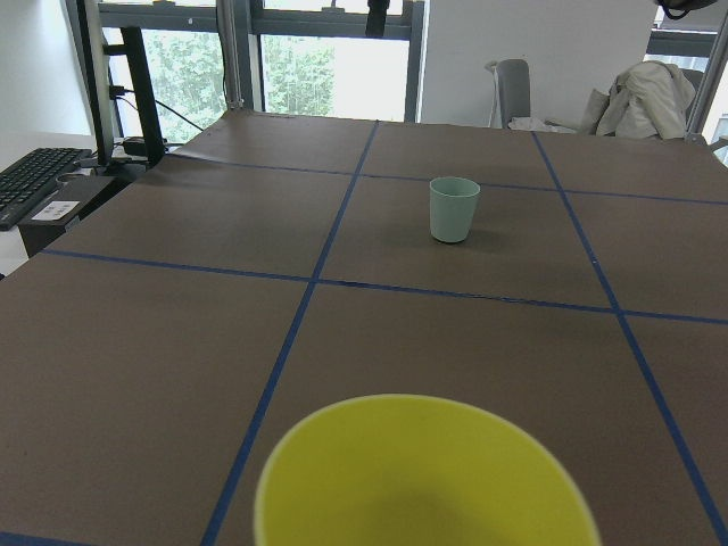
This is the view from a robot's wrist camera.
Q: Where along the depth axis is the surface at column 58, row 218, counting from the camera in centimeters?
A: I'd say 91.8 centimetres.
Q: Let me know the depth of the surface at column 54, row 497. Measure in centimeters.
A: It's roughly 42.5 centimetres from the lens.
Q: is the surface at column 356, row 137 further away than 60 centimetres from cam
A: Yes
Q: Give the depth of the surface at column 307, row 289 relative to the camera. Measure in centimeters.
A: Somewhere near 69.5 centimetres.
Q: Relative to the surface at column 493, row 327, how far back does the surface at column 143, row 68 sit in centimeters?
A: Close to 49.5 centimetres.
